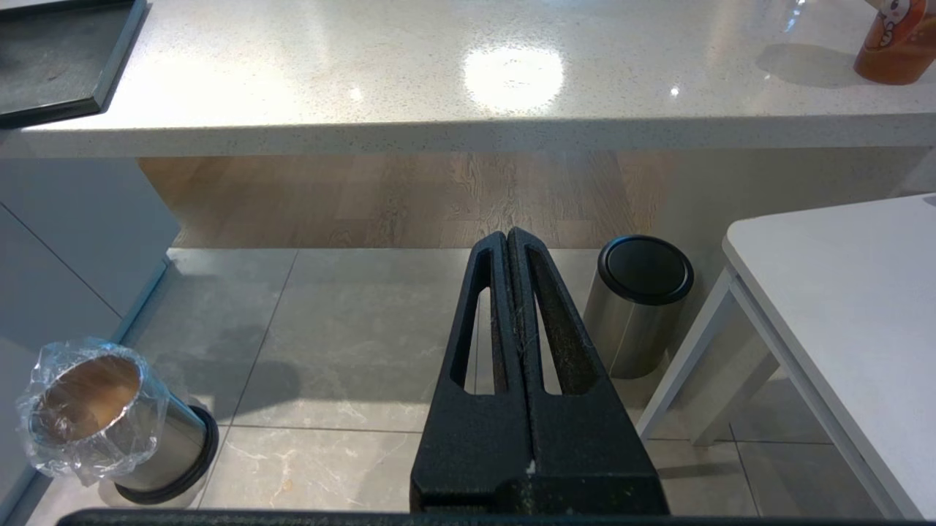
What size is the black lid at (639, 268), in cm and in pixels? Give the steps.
Physical span ~ 20.1 cm
Opposite edges: (598, 258), (692, 282)
Span in pixels = sqrt((692 - 598)**2 + (282 - 258)**2) = 97 px
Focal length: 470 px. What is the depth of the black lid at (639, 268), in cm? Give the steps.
Depth = focal length * physical span / span in pixels = 470 * 20.1 / 97 = 97.4 cm
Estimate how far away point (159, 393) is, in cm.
94.4
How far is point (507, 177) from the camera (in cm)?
170.2
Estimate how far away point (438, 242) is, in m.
1.50
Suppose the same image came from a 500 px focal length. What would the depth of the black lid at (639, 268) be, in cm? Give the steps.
Depth = focal length * physical span / span in pixels = 500 * 20.1 / 97 = 103.6 cm
